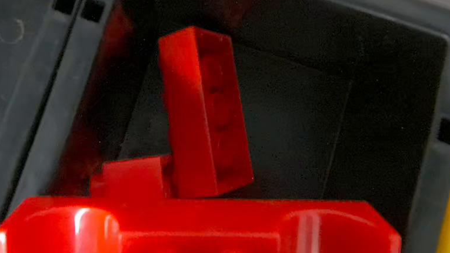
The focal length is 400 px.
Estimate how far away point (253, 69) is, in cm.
19.6
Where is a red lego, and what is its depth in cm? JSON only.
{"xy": [197, 59], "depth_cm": 16.0}
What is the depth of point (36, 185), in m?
0.111
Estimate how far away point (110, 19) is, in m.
0.122
